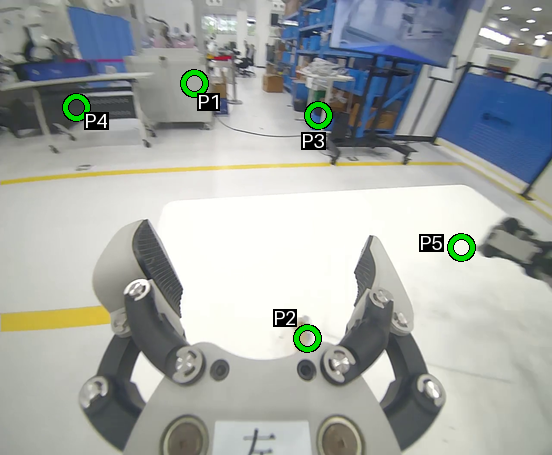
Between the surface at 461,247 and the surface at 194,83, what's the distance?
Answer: 3.11 metres
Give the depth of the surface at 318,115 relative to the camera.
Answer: 3.08 metres
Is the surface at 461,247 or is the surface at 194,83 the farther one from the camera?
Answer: The surface at 194,83
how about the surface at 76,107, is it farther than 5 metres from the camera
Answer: Nope
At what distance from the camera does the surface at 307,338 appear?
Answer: 0.26 metres
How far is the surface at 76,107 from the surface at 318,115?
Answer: 3.08 metres
